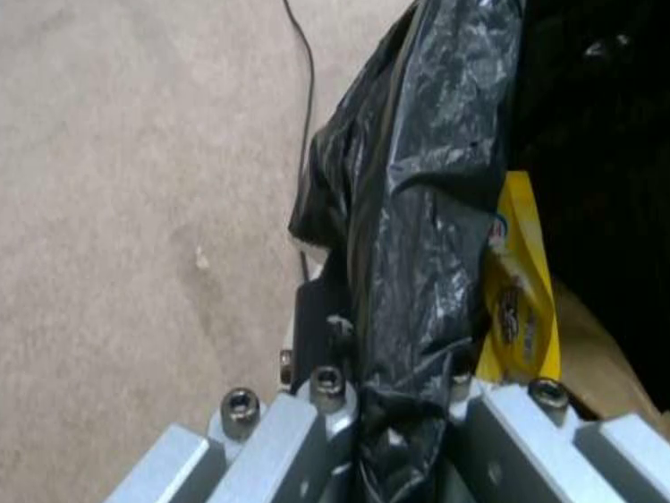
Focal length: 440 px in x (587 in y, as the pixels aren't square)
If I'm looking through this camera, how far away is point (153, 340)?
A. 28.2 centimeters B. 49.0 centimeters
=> B
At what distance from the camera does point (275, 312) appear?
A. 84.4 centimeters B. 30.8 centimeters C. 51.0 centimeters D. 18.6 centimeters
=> C
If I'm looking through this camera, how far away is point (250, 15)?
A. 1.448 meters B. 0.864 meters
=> B
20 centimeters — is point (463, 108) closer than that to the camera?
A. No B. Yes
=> B
